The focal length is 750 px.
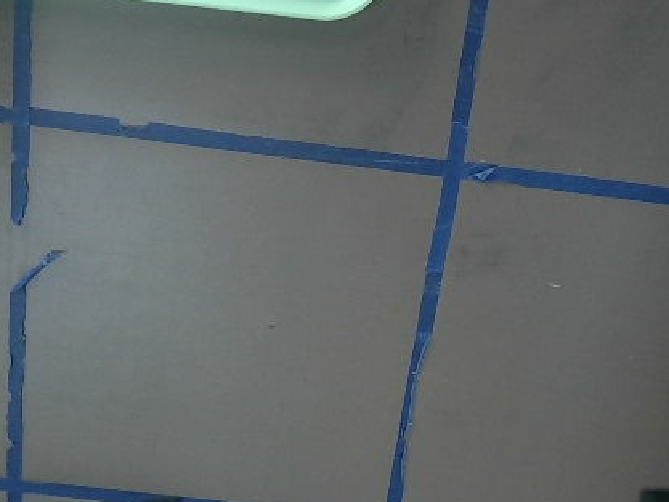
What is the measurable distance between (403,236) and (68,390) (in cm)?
22.6

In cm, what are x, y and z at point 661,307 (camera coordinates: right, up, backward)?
(19.5, -3.4, -44.1)

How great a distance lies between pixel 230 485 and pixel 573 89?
31.8cm

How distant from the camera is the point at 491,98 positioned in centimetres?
40.8

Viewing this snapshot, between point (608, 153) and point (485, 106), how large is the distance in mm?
76

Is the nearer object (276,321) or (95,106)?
(95,106)

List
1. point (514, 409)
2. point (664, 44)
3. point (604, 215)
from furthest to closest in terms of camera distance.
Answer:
point (514, 409), point (604, 215), point (664, 44)

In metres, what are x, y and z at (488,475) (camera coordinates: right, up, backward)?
(0.098, -0.143, -0.474)

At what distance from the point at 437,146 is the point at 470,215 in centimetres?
4.5

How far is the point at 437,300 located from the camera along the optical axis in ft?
1.449

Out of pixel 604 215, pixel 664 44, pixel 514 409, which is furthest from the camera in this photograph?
pixel 514 409

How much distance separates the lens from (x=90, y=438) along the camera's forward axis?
18.51 inches

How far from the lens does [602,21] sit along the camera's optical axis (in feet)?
1.298

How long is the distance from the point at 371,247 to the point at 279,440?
0.137 metres

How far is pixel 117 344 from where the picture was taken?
45.2 cm

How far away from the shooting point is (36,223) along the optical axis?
1.416 ft

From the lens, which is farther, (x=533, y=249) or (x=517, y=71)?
(x=533, y=249)

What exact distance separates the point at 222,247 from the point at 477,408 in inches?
7.28

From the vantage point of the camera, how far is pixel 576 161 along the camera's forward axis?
1.368 ft

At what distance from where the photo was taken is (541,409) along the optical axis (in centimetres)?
46.1

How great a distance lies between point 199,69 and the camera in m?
0.406

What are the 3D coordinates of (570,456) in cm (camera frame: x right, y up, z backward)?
(14.9, -13.0, -47.0)

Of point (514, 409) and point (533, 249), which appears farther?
point (514, 409)
